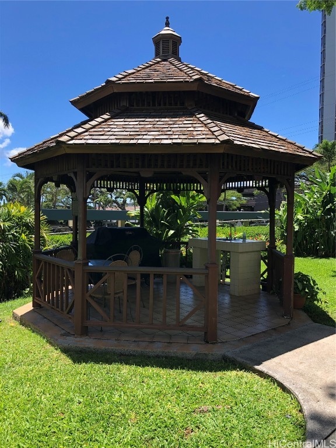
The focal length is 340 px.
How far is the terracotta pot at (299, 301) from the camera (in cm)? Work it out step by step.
Opposite edges: (299, 293), (299, 309)
Physical size ~ 30.2 cm
Size in the image = 309 - 293 = 16 px
Distance = focal length * physical size / size in the image = 340 * 30.2 / 16 = 641.8 cm
